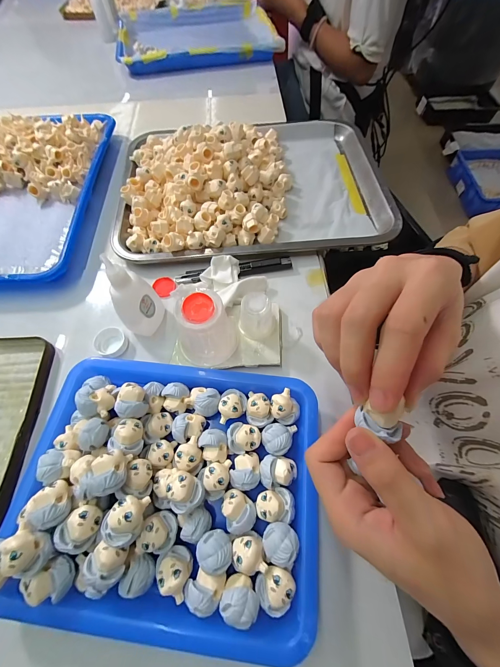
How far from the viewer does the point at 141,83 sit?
0.56 metres

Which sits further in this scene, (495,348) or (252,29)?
(252,29)

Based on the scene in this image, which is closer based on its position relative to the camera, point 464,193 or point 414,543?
point 414,543

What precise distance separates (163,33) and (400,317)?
901mm

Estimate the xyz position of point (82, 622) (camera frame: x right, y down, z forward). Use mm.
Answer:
(-104, 180, 168)

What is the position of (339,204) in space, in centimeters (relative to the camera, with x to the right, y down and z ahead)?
(12.1, -17.5, 36.7)

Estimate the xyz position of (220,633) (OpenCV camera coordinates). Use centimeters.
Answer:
(-1.8, 18.2, 16.4)

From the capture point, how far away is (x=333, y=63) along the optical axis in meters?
0.70

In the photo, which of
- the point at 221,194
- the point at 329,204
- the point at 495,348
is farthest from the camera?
the point at 329,204

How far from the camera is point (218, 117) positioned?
54.2 cm

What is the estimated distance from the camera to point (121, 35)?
1.842 feet

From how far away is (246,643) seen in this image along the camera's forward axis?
16.1cm

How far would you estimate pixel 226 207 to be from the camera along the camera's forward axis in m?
0.32

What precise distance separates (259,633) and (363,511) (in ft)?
0.35

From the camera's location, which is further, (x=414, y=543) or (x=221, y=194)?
(x=221, y=194)

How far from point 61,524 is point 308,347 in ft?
0.77

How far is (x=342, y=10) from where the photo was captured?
0.64m

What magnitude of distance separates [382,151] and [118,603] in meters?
1.20

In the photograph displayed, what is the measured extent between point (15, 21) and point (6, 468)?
1.13 meters

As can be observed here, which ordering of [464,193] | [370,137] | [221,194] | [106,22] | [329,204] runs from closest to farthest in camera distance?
[221,194]
[329,204]
[106,22]
[370,137]
[464,193]

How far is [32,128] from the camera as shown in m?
0.40

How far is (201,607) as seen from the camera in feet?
0.55

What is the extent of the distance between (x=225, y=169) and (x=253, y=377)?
259mm
